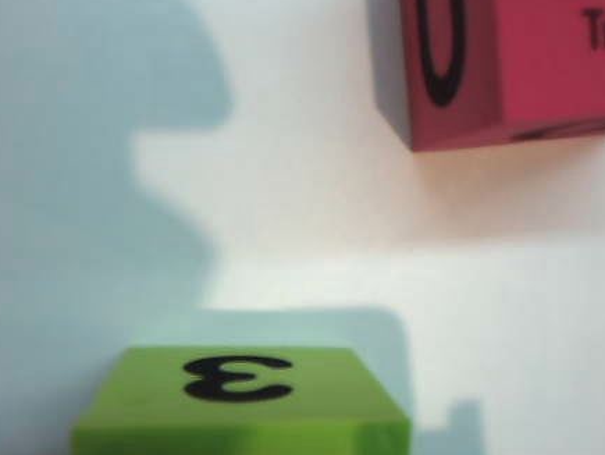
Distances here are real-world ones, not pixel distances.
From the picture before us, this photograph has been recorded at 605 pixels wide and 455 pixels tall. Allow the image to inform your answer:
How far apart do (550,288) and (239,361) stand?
7.6 centimetres

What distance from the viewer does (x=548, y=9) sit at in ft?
0.308

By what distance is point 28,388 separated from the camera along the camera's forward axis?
13.7 cm

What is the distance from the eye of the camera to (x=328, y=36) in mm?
141

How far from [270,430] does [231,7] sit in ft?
0.300

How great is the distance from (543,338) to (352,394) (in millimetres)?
67

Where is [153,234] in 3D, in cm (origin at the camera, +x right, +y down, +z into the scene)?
(-3.2, 0.2, 13.9)

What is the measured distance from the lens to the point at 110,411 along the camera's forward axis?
9.2 cm

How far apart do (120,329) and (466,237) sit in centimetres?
8.1

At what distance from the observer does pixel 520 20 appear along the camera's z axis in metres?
0.094

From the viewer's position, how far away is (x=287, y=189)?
0.141 m

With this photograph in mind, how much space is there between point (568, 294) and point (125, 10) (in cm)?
11.9

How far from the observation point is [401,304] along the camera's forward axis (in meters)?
0.145

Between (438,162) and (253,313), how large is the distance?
5.5 cm

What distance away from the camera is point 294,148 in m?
0.141

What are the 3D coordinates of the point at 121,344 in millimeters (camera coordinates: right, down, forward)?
(-39, 25, 139)

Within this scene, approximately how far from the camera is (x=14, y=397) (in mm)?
137

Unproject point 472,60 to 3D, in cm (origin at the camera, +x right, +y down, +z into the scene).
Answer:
(2.8, -2.8, 10.4)
